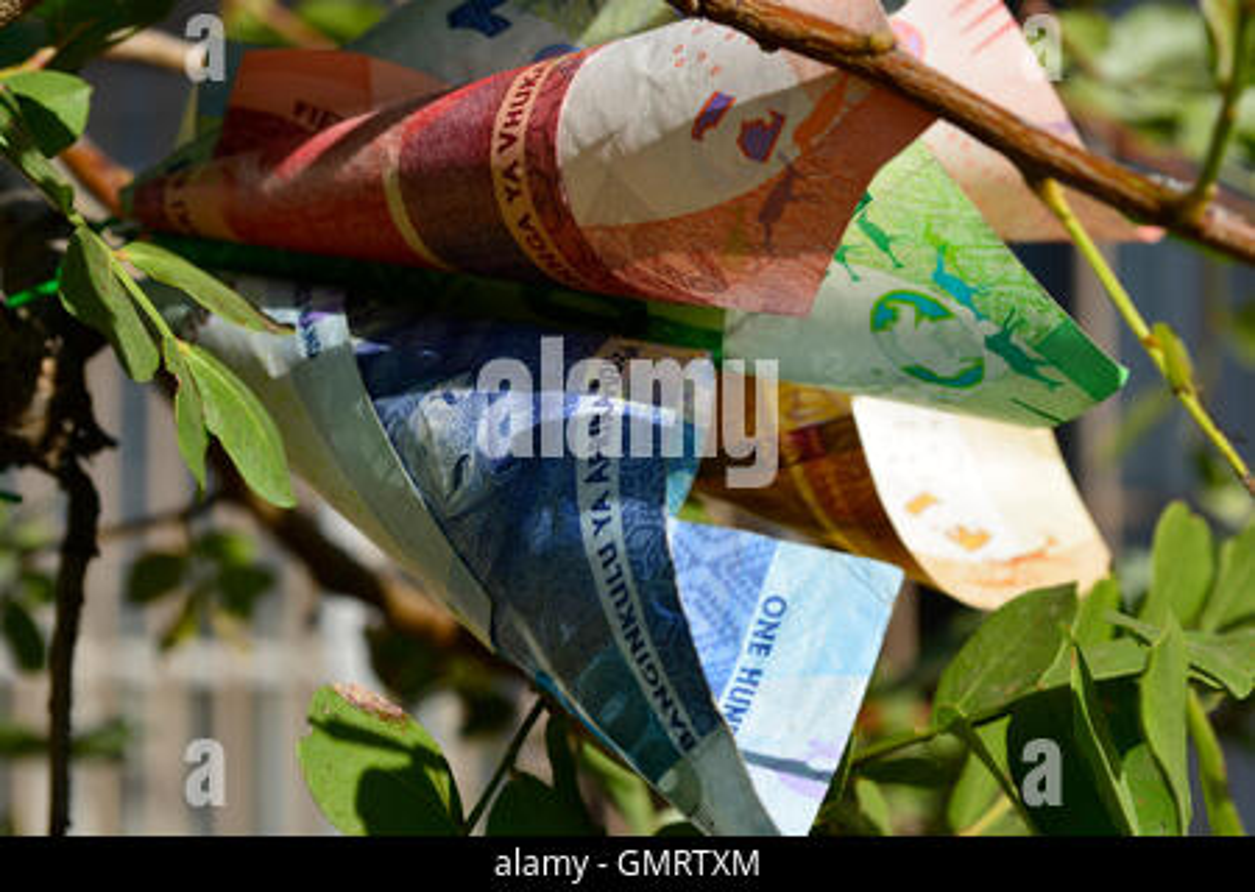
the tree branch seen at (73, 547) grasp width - 6 millimetres
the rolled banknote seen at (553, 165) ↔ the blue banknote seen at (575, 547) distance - 54 millimetres
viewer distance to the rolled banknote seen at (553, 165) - 304 millimetres
